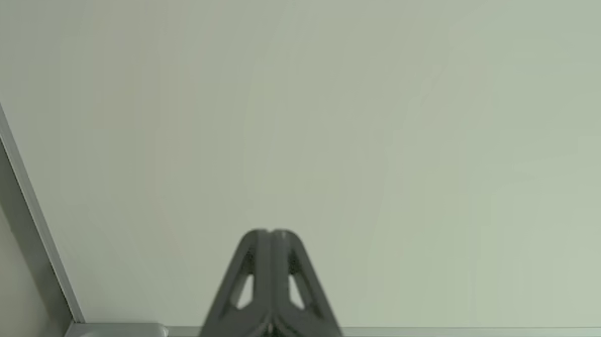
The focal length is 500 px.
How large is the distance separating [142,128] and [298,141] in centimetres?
23.4

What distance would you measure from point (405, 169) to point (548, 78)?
0.715 feet

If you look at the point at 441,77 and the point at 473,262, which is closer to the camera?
the point at 441,77

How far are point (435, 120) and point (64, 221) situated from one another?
2.011 feet

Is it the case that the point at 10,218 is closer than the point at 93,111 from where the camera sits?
No

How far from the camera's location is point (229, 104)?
731mm

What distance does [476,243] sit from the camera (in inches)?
32.06

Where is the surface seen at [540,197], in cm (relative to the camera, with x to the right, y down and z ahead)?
(36.3, 4.5, 77.4)

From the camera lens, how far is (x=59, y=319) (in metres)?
0.927

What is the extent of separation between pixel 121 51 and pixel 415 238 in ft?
1.744

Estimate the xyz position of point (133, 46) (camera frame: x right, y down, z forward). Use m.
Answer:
(-0.231, -0.168, 0.694)

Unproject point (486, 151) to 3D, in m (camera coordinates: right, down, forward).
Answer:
(0.269, -0.022, 0.751)

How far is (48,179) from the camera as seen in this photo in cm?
76.5

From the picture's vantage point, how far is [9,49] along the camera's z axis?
0.686 meters

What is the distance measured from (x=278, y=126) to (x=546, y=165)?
39.7 centimetres

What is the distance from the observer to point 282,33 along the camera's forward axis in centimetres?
69.6

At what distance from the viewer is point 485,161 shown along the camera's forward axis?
75.6 centimetres

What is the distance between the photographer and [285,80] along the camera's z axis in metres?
0.719

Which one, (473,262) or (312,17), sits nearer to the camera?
(312,17)

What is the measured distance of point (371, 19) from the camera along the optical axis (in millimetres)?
684

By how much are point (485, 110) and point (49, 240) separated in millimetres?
729
